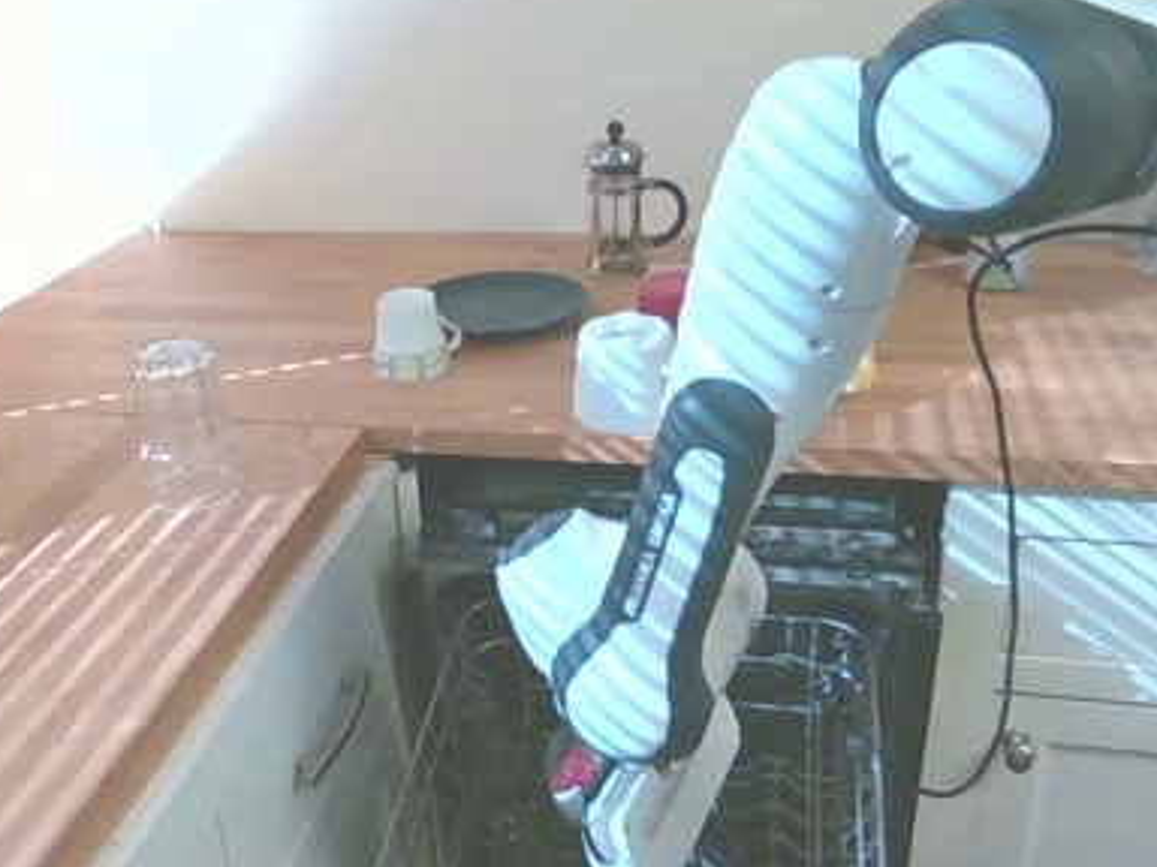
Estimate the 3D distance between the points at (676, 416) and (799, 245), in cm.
11.2
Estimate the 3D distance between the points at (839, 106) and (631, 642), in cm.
31.6
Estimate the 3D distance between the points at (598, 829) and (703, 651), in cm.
19.2
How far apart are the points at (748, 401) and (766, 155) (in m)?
0.129
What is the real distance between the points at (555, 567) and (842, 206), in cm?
32.2
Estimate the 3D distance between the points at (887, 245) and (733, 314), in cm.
8.5
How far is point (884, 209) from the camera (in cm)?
60.1
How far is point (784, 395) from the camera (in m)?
0.635
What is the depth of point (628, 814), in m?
0.802
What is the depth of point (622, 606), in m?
0.687
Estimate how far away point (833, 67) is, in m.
0.604
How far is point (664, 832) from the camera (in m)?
0.826
